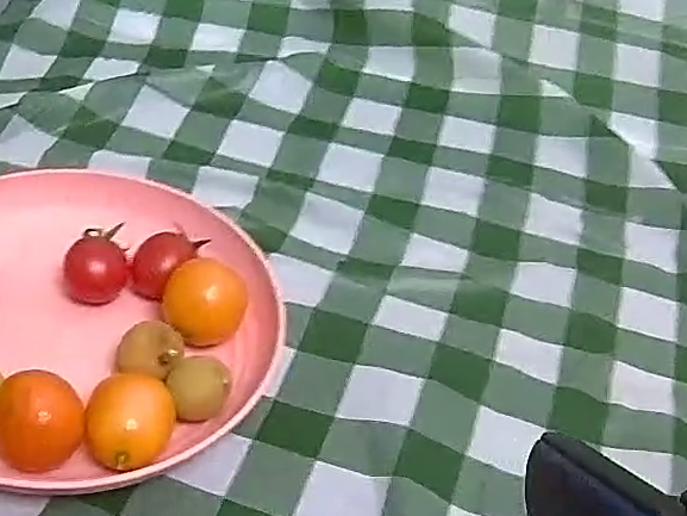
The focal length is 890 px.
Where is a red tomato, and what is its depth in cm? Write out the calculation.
Location: (92, 268)
Edges: (88, 231), (102, 302)
Span in the image = √((102 − 88)² + (302 − 231)²) = 72 px
True span ≈ 3.4 cm
Depth = focal length × true span ÷ span in the image = 890 × 3.4 ÷ 72 = 42.0 cm
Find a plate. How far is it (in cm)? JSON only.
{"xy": [32, 215], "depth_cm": 45.0}
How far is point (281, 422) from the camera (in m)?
0.37
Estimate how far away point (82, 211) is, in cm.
45.5
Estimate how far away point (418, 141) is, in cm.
54.1
